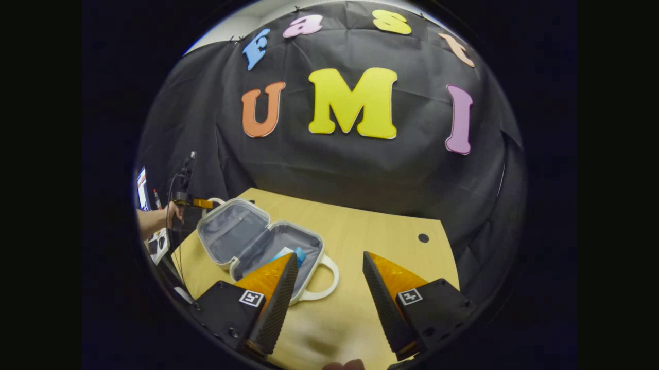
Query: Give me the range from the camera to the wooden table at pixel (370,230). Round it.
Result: 67 cm.
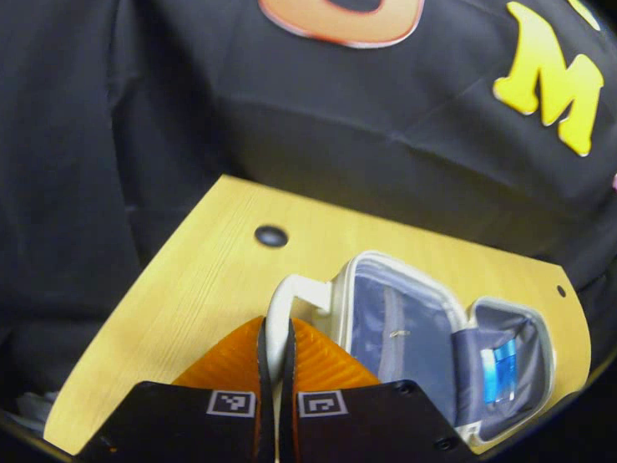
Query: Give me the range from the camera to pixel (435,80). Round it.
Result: 33 cm.
